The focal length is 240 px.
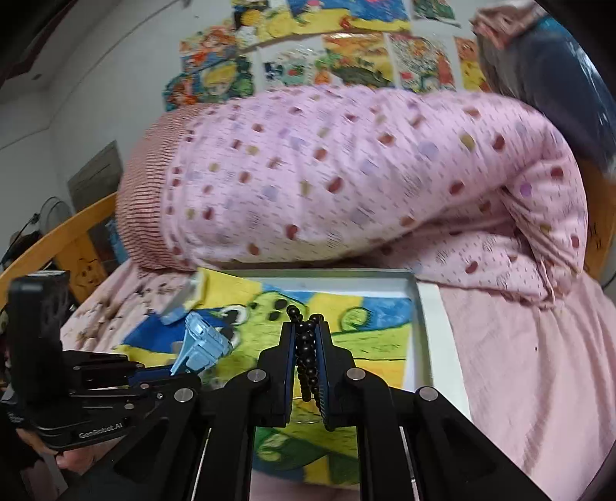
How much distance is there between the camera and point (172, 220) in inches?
13.65

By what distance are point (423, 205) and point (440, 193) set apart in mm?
23

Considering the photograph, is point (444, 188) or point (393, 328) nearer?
point (444, 188)

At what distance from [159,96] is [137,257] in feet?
3.267

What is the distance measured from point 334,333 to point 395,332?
71 mm

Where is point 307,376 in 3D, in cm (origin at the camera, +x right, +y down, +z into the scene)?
(0.2, 5.3, 10.8)

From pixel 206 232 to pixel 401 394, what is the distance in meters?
0.338

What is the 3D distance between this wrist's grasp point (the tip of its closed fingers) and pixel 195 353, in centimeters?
9.2

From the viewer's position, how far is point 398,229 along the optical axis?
0.252 m

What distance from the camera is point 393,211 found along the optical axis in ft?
0.769

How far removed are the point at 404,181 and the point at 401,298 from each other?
142mm

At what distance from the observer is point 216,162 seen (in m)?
0.340

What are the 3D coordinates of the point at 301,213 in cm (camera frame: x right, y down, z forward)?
(-0.3, -6.4, 27.1)

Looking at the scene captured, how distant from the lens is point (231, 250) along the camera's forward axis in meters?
0.336

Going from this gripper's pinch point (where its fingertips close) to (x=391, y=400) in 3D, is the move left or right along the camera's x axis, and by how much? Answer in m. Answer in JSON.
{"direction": "right", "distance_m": 0.026}

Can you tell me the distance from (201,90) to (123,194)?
74.4 cm

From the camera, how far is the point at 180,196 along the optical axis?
1.127 feet

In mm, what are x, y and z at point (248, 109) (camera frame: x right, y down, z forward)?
(-102, -291, 354)

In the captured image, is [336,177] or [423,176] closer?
[423,176]

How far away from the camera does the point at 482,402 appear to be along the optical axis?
0.489 ft

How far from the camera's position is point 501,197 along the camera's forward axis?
0.754 ft

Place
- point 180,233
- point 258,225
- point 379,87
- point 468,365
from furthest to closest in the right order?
point 379,87 → point 180,233 → point 258,225 → point 468,365

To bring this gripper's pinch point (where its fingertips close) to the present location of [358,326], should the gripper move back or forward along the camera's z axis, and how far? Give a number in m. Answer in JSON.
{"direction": "forward", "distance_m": 0.141}

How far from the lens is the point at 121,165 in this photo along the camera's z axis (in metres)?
1.037

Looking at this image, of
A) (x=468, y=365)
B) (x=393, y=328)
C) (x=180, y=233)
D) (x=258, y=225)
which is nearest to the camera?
(x=468, y=365)

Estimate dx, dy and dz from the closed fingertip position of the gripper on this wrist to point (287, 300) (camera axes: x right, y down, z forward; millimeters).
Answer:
(-24, 9, 203)

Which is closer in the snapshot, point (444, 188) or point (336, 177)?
point (444, 188)
